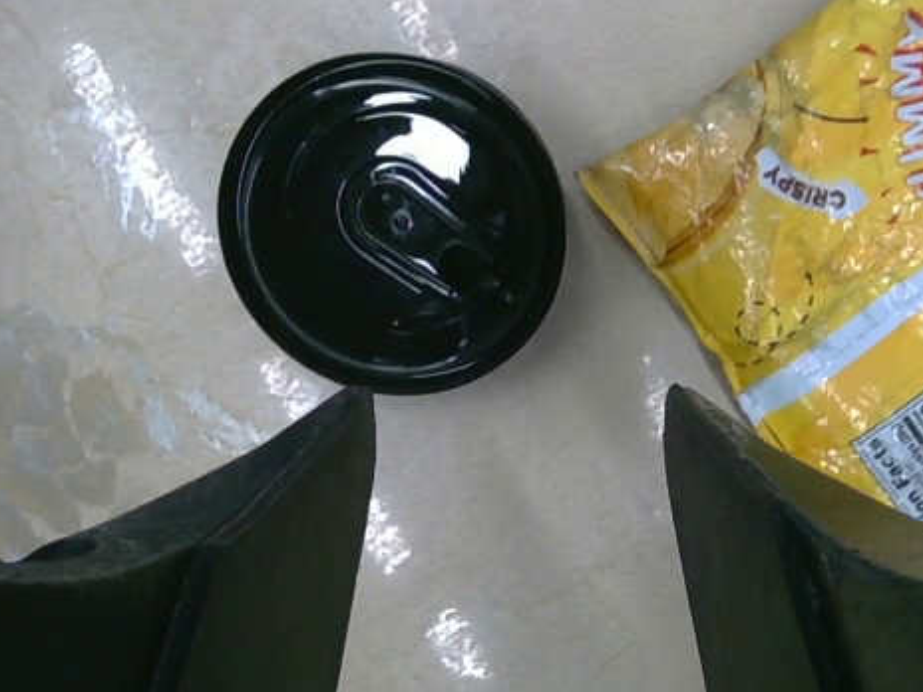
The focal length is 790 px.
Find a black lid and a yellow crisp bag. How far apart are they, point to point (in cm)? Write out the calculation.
Black lid: pixel (392, 219), depth ≈ 21.6 cm
Yellow crisp bag: pixel (896, 219), depth ≈ 20.7 cm
Gap in the image plane ≈ 13.5 cm
Depth gap = 21.6 - 20.7 = 0.9 cm
Straight-line distance = sqrt(gap in the image plane^2 + depth gap^2) = sqrt(13.5^2 + 0.9^2) = 13.5 cm
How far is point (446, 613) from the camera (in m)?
0.25
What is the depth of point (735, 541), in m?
0.10
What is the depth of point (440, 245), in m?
0.22
